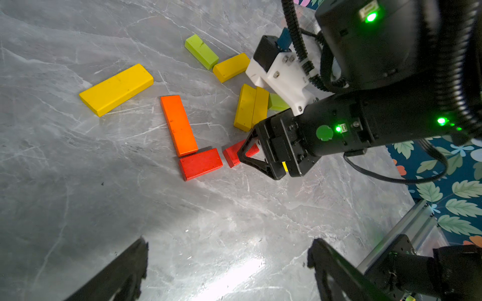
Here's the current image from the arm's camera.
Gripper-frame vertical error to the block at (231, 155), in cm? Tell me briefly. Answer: Move the gripper 4.0cm down.
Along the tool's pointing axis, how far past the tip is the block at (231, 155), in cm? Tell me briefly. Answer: Something like 17.9cm.
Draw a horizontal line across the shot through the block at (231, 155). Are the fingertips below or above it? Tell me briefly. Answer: The fingertips appear below the block at (231, 155) in the shot.
